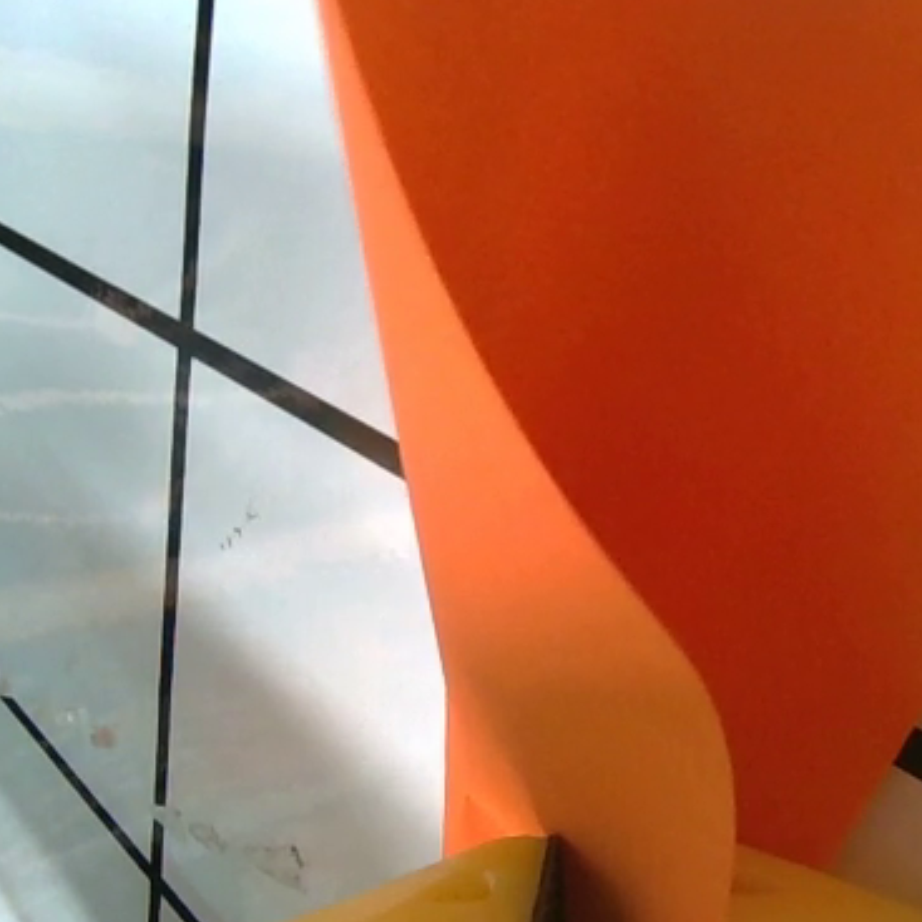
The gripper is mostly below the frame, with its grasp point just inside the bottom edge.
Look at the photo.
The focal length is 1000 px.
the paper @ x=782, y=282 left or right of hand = right
